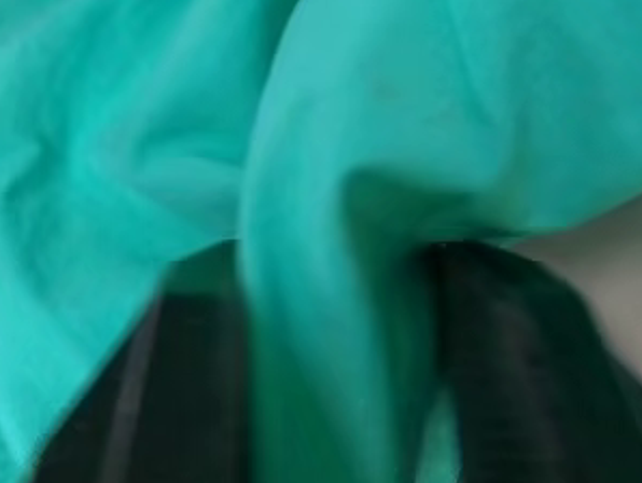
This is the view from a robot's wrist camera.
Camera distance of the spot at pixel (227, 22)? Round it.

10 centimetres

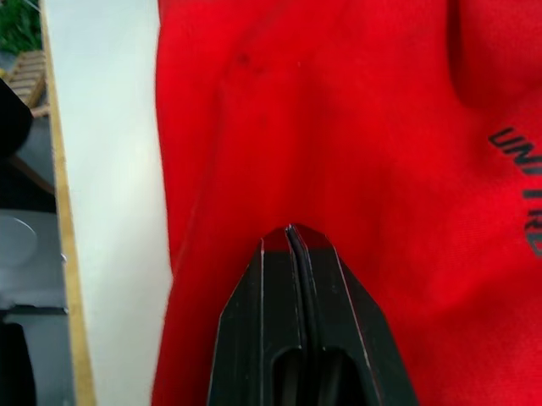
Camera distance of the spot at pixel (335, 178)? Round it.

10 centimetres

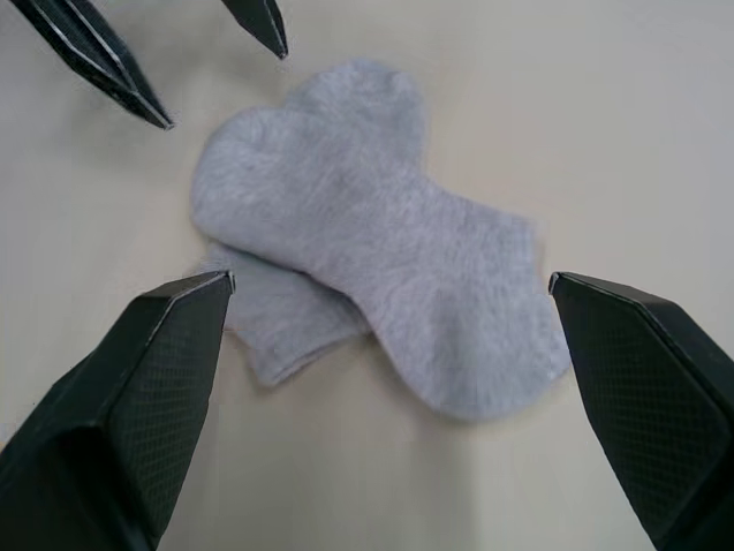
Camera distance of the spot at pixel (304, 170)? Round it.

20 centimetres

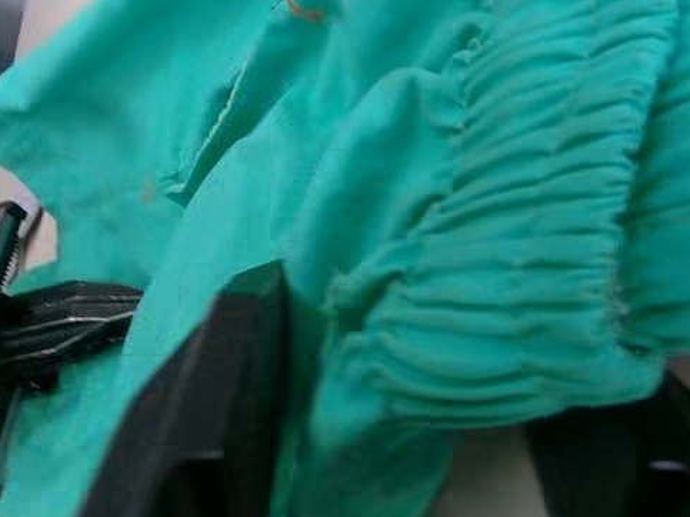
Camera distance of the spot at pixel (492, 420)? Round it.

6 centimetres

